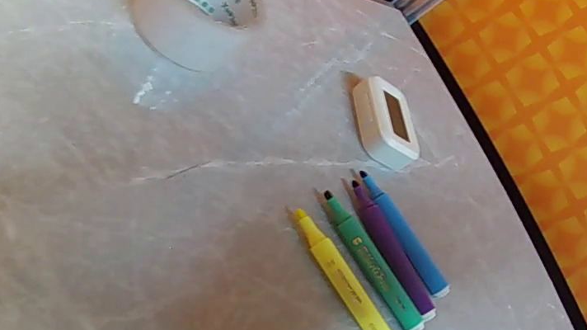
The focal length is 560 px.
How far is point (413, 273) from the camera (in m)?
0.422
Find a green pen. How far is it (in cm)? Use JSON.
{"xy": [361, 247], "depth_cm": 40.0}
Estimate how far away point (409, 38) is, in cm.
71.5
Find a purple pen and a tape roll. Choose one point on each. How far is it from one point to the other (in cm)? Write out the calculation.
Purple pen: at (368, 211), depth ≈ 42.7 cm
Tape roll: at (189, 6), depth ≈ 32.2 cm
Gap across the image ≈ 17.4 cm
Depth gap = 42.7 - 32.2 = 10.5 cm
Straight-line distance = sqrt(gap across the image^2 + depth gap^2) = sqrt(17.4^2 + 10.5^2) = 20.3 cm
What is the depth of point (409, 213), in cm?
49.6
